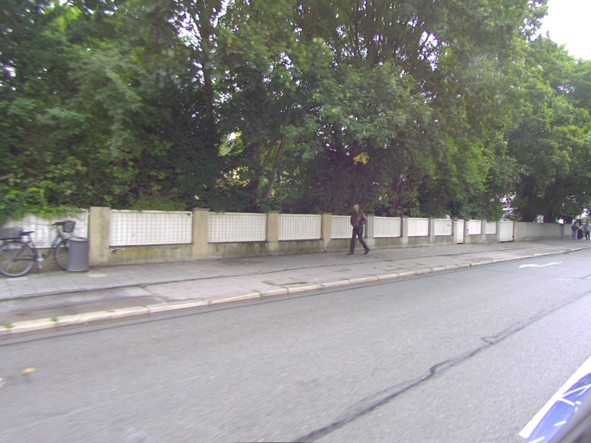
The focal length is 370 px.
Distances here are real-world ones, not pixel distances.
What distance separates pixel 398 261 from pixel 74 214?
10124 mm

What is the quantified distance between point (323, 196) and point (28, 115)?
965cm

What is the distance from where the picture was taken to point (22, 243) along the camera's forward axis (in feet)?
24.2

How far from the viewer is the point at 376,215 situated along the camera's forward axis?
19.8 m

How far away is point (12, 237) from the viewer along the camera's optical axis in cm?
723

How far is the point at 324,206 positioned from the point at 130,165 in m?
7.85

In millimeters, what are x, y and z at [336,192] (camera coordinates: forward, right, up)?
(15984, 1770, 1227)

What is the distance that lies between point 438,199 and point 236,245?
14519 mm

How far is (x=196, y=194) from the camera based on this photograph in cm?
1051

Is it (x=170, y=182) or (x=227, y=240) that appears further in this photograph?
(x=227, y=240)

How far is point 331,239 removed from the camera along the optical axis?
48.1 feet

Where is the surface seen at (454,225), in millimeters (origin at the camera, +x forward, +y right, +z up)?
(22069, 9273, -187)

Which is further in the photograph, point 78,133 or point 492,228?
point 492,228

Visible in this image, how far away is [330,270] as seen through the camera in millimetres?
10414

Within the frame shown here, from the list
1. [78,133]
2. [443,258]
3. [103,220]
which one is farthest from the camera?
[443,258]

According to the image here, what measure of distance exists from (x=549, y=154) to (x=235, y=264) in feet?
75.1

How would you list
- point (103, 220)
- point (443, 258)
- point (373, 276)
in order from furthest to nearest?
point (443, 258), point (373, 276), point (103, 220)

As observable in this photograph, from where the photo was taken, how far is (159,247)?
9887 millimetres

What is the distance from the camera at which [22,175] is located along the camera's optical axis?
7.92 metres

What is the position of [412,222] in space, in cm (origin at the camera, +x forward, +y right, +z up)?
(1899, 592, -2)

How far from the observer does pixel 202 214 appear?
1077 centimetres

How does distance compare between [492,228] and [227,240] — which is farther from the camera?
[492,228]

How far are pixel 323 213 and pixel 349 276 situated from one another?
5.06 m
